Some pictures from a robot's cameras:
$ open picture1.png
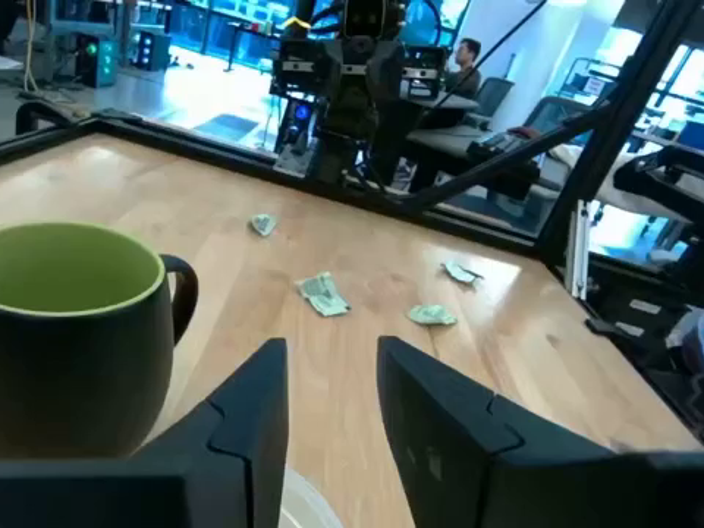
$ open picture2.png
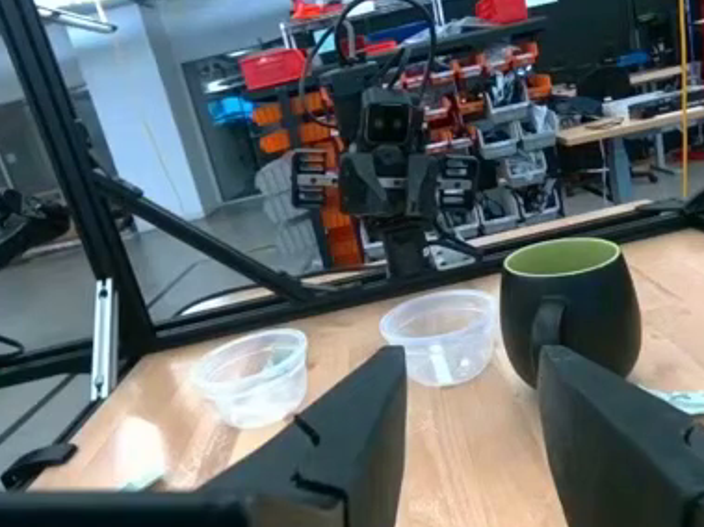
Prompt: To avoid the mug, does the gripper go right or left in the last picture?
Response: Left.

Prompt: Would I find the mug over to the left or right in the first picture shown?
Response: Left.

